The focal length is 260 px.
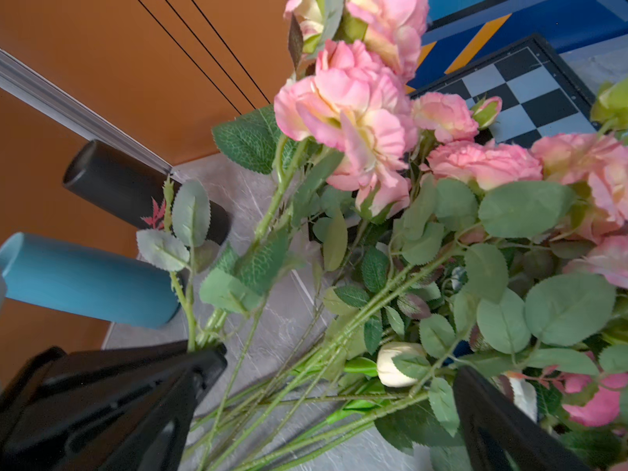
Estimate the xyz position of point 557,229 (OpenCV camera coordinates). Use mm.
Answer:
(168, -4, 175)

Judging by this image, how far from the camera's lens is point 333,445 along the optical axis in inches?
10.85

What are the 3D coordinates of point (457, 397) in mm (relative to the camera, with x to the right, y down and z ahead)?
(52, 54, 94)

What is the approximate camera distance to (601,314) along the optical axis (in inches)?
5.58

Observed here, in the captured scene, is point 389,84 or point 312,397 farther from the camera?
point 312,397

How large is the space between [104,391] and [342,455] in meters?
0.239

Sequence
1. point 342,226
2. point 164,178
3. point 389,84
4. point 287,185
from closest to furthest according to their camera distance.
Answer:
point 389,84, point 287,185, point 342,226, point 164,178

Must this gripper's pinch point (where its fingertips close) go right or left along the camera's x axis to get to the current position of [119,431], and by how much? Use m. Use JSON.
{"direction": "left", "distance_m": 0.053}

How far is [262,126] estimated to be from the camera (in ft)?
0.498

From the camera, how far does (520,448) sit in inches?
2.54

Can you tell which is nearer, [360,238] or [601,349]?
[601,349]

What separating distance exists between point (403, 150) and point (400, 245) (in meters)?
0.123

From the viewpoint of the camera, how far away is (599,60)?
0.283m

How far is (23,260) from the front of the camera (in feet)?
1.045

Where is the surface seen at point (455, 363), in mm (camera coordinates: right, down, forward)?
(105, 87, 192)

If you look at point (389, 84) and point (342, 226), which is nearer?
point (389, 84)

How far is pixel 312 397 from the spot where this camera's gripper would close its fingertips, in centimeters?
22.2

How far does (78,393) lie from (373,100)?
17.8 cm

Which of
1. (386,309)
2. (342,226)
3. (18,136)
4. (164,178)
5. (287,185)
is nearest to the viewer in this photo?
(287,185)

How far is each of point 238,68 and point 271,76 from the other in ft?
0.179

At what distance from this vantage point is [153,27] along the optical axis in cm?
39.4

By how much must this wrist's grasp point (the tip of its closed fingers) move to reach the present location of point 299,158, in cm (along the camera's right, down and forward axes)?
(-1.1, -8.6, 4.0)

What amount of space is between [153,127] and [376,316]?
2.054 feet

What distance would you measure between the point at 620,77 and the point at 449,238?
0.930 ft

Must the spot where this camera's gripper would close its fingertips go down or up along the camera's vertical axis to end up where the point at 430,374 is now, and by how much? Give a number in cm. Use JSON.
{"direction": "down", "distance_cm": 4.9}

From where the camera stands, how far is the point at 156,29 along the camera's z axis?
0.396 m

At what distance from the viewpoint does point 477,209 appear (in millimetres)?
186
